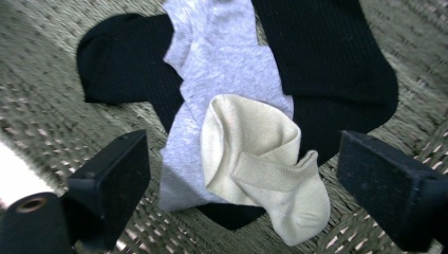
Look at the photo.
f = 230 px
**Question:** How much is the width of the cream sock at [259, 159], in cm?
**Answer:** About 7.2 centimetres, judging by the image.

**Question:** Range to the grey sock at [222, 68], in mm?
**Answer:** Its depth is about 169 millimetres.

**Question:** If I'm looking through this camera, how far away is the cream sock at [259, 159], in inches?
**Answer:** Roughly 6.1 inches from the viewpoint.

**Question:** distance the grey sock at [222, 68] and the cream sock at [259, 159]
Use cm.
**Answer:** It comes to 7.1 centimetres.

